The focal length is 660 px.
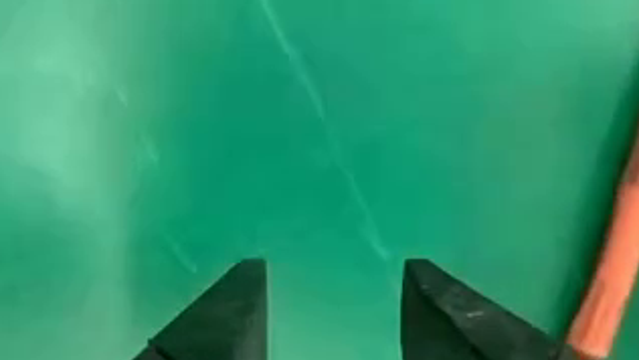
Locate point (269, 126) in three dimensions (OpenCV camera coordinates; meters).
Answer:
(-0.010, -0.011, 0.132)

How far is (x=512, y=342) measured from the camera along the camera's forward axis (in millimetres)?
77

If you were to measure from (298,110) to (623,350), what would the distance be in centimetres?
9.3

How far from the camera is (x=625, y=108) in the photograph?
0.146 m

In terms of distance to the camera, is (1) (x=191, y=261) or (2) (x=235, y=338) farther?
(1) (x=191, y=261)

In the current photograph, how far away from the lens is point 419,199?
0.140 meters

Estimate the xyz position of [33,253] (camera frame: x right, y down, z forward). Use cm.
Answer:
(-5.6, 1.4, 12.6)

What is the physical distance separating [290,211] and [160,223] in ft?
0.086

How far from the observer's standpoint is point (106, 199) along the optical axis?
0.128 m

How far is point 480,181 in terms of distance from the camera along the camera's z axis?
14.2cm

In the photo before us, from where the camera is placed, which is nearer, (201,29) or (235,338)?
(235,338)

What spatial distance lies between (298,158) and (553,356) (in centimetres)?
7.2

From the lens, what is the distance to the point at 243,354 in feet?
0.249

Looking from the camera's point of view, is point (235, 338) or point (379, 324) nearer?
point (235, 338)

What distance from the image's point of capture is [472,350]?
0.077 metres

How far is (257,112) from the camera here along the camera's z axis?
0.132 metres

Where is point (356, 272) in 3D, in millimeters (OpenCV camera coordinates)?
(8, 19, 139)

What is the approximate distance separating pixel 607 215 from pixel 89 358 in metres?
0.115

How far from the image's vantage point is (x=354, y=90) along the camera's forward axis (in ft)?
0.442

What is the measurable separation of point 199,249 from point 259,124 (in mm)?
28
